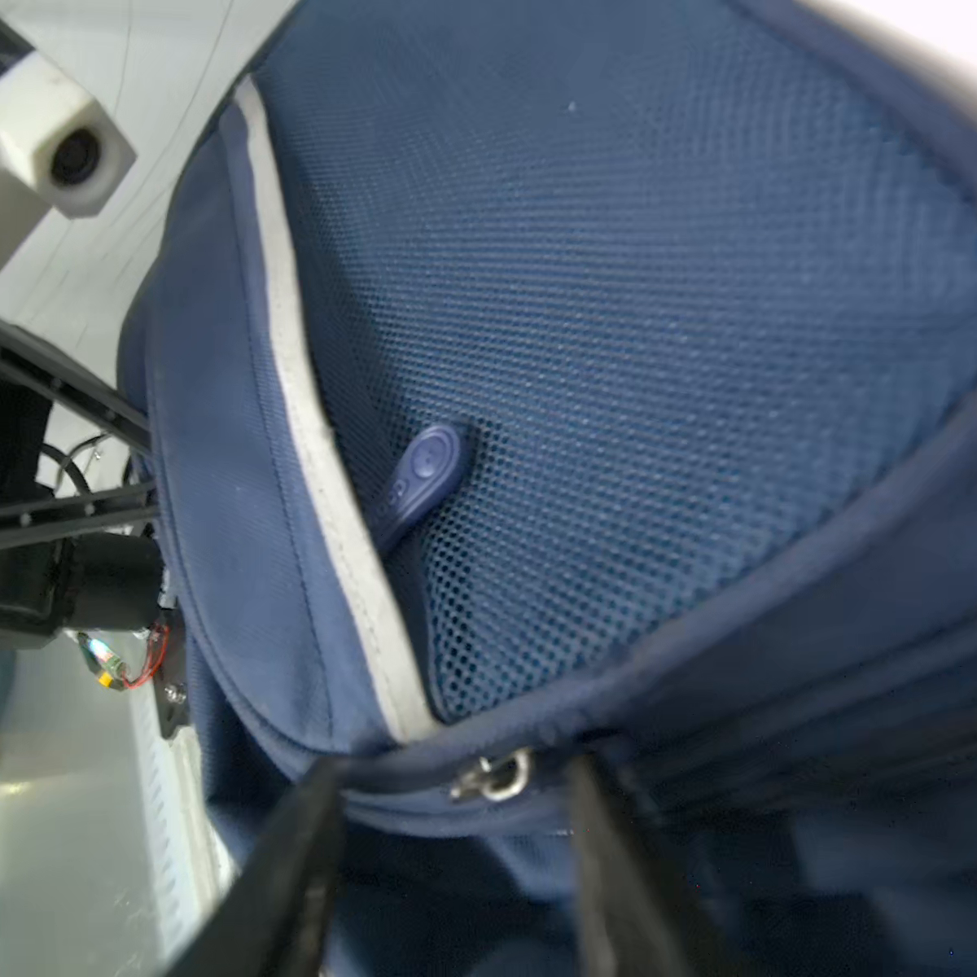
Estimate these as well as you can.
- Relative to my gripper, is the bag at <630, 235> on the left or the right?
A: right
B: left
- A
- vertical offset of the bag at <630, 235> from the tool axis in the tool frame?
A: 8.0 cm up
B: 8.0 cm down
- A
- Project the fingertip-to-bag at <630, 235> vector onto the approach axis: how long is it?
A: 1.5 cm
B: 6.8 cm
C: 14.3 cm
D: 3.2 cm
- D
